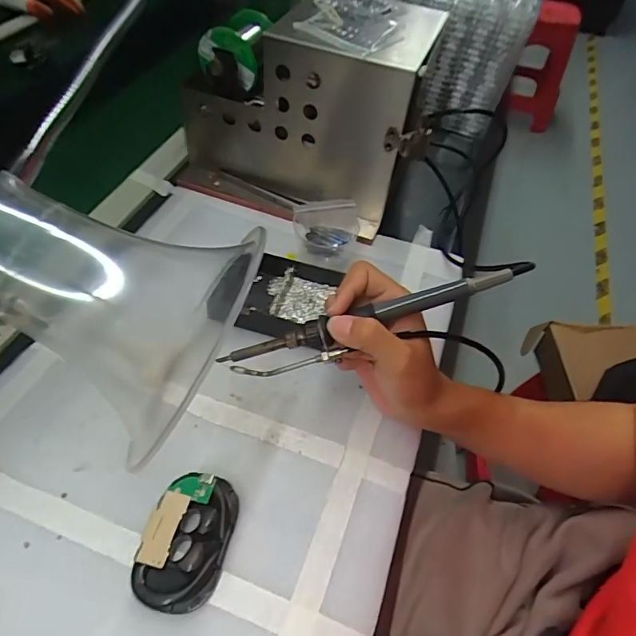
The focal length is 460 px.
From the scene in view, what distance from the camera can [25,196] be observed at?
0.265 m

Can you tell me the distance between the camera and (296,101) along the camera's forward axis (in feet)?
1.434

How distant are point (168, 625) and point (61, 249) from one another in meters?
0.235

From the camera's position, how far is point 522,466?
1.287 ft

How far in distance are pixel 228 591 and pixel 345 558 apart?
0.257 ft

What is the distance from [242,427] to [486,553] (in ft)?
0.787

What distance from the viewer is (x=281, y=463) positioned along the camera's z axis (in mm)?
347

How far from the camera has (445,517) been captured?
1.408 ft

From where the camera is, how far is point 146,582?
0.289 metres

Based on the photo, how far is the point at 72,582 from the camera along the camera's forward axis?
0.963 feet

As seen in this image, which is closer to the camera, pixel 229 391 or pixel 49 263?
pixel 49 263

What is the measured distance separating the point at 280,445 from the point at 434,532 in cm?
17.5

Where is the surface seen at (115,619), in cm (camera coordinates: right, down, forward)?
(-12.5, 18.6, 28.3)

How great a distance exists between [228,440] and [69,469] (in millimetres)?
115

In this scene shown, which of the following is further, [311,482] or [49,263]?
[311,482]

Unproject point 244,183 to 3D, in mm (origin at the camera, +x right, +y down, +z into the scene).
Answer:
(-85, -155, 528)

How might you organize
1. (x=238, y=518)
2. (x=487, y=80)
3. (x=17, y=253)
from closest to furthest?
(x=17, y=253)
(x=238, y=518)
(x=487, y=80)

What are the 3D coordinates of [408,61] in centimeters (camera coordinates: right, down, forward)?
(8.2, -23.1, 41.5)

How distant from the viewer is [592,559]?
385 millimetres

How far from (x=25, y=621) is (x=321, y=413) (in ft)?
0.755

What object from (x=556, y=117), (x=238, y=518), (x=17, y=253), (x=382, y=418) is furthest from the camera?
(x=556, y=117)

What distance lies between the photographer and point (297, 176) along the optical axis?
20.28 inches

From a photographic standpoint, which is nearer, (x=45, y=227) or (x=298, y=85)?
(x=45, y=227)
